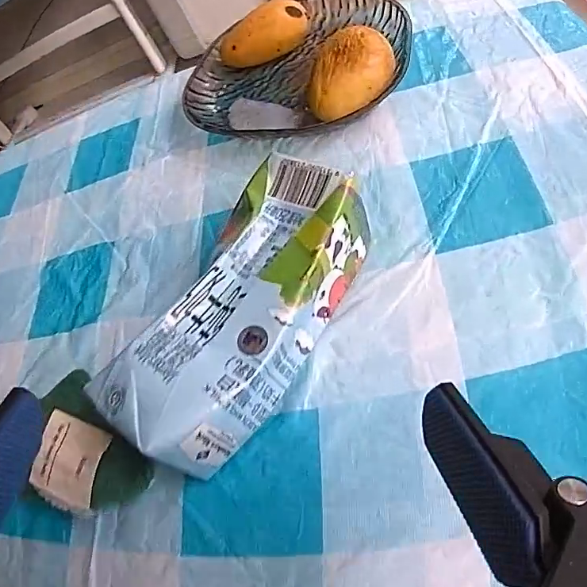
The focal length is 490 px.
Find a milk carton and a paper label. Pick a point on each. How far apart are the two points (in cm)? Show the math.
Milk carton: at (245, 319), depth ≈ 15.7 cm
Paper label: at (86, 460), depth ≈ 16.4 cm
Gap in the image plane ≈ 8.0 cm
Depth gap = 16.4 − 15.7 = 0.7 cm
Straight-line distance = √(gap in the image plane² + depth gap²) = √(8.0² + 0.7²) = 8.0 cm
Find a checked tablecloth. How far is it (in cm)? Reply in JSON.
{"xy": [420, 534], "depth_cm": 12.4}
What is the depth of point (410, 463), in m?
0.139
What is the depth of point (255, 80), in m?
0.289
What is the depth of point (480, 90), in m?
0.216
